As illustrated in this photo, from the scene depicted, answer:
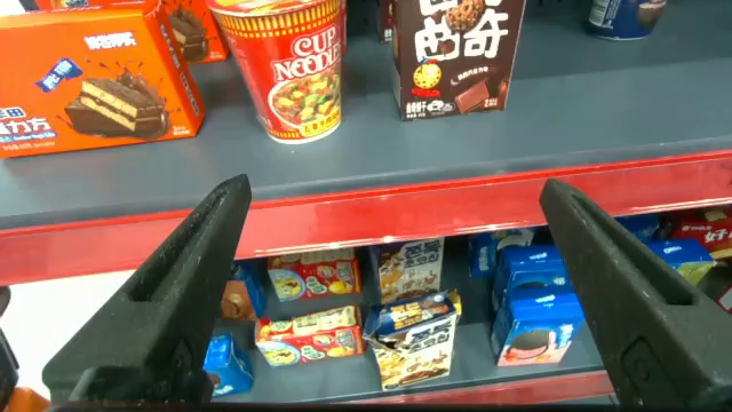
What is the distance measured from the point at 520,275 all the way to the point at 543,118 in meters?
0.28

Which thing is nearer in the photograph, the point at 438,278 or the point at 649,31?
the point at 649,31

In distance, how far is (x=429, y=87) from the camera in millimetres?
293

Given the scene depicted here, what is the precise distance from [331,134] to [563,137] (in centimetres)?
18.0

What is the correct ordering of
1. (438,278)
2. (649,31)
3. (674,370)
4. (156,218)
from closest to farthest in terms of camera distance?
(674,370), (156,218), (649,31), (438,278)

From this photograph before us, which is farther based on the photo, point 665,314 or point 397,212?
point 397,212

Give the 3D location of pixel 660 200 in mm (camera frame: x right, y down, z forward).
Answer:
(219, -8, 275)

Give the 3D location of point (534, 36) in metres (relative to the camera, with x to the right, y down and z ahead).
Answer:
(0.196, -0.203, 0.431)

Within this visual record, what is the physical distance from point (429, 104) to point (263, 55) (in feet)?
0.44

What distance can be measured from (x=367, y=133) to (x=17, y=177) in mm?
280

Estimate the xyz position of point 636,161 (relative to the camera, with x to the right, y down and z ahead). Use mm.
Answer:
(191, -35, 263)

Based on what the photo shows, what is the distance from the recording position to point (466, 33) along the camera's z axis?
269 mm

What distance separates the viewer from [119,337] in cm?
7.1

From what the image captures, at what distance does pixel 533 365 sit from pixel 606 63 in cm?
41.6

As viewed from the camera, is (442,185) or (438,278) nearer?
(442,185)

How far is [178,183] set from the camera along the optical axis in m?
0.27

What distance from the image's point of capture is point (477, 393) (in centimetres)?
53.5

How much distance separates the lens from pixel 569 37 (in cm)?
42.2

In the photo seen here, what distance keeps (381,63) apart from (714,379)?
15.17 inches

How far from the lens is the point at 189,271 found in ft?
0.28

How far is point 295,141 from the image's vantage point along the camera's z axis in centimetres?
29.8

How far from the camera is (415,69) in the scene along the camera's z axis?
282 mm

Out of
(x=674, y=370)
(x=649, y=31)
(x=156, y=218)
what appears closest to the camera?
(x=674, y=370)
